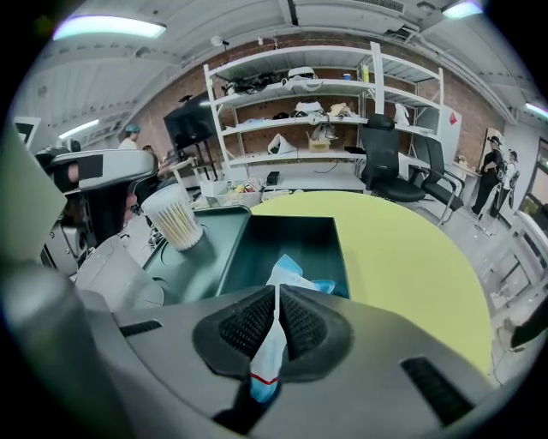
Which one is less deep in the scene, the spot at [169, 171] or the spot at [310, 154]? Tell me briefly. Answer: That's the spot at [310, 154].
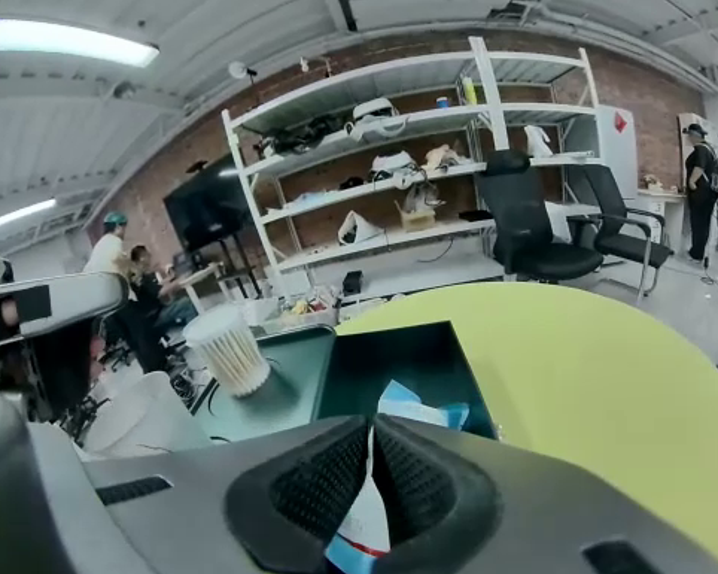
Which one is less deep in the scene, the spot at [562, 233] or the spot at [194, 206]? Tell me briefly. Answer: That's the spot at [562, 233].
